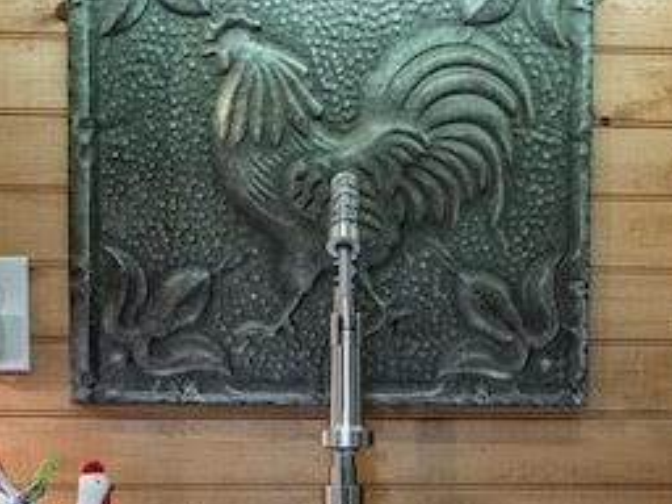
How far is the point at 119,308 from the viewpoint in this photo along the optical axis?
130 centimetres

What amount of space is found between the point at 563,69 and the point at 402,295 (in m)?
0.35

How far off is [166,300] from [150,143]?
0.64 ft

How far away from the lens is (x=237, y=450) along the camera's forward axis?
1.30m

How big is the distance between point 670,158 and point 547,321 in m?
0.27

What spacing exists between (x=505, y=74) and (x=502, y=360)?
0.36 meters

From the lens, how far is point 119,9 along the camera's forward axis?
1.32 m

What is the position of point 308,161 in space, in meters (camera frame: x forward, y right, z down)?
(1.30, -0.03, -0.11)

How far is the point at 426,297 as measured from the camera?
51.2 inches

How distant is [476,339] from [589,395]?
0.54ft

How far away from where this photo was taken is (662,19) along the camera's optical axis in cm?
133

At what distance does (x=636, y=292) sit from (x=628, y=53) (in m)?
0.31

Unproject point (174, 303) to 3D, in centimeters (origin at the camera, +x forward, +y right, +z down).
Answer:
(130, -20, 7)

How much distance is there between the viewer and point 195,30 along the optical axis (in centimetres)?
132

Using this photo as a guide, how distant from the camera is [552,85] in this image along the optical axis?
4.32 ft

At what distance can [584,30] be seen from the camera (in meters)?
1.32

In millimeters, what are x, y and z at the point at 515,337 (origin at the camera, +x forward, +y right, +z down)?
(1288, 229, 109)

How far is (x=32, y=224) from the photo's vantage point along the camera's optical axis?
1.32m
